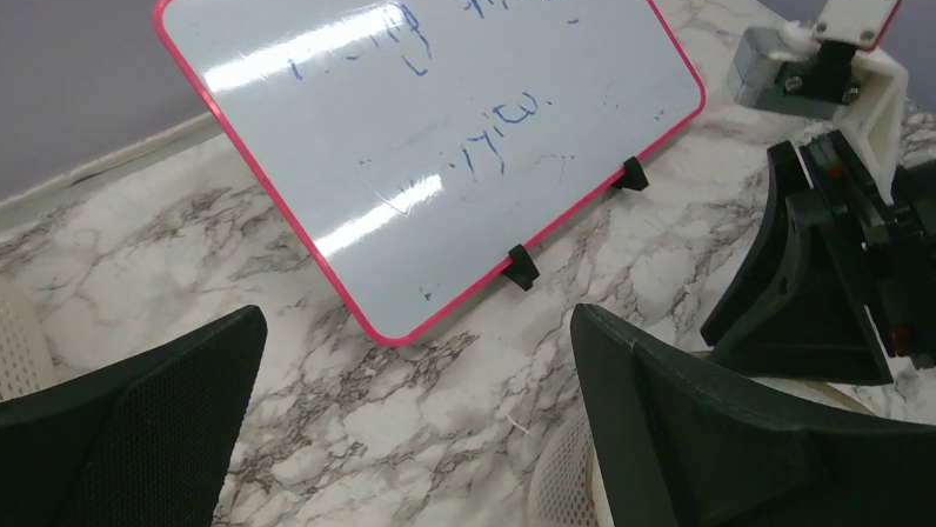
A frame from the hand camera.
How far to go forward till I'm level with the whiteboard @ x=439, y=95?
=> 278 millimeters.
